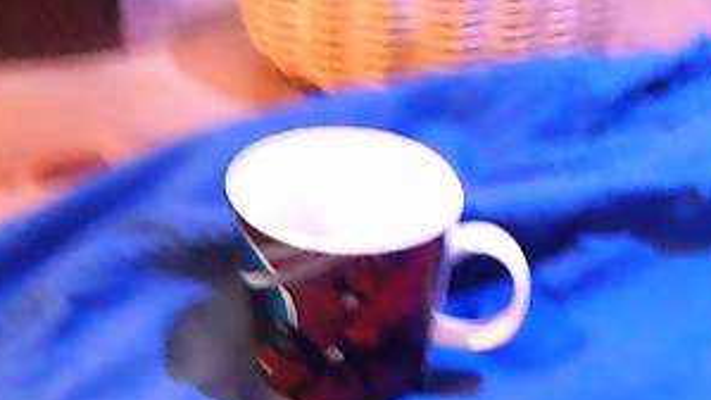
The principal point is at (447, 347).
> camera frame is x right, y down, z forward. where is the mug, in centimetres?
(-3.2, -3.9, 36.2)
